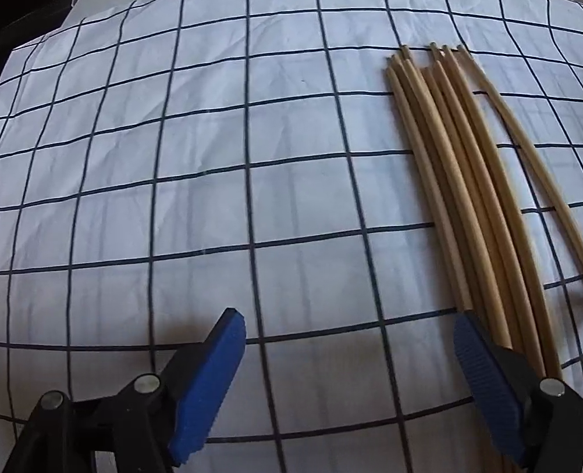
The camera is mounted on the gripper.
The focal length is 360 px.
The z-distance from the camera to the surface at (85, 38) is 21.0 cm.
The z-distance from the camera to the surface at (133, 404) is 7.4 cm.
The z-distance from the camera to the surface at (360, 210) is 15.3 cm.
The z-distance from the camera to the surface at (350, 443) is 11.9 cm.
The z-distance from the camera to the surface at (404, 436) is 11.7 cm.
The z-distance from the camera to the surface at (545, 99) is 17.4 cm.
